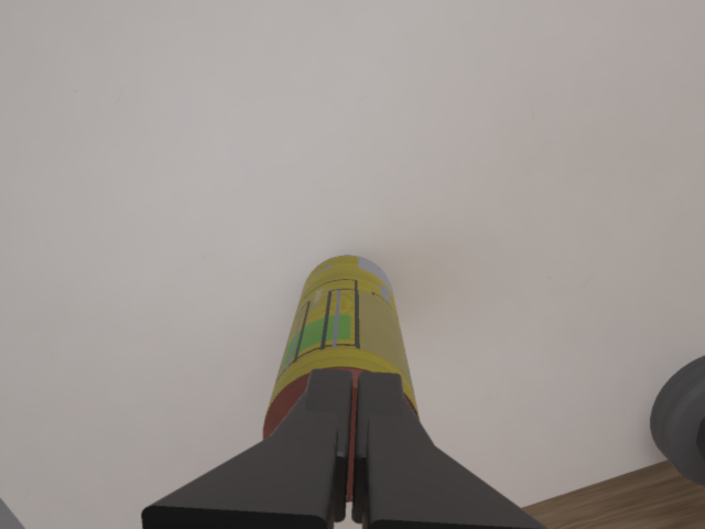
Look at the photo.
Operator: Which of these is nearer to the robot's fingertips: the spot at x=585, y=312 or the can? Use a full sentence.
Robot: Checking the spot at x=585, y=312 against the can, the one nearer my gripper is the can.
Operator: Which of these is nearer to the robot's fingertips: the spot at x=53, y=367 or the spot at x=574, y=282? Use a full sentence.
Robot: Checking the spot at x=53, y=367 against the spot at x=574, y=282, the one nearer my gripper is the spot at x=574, y=282.
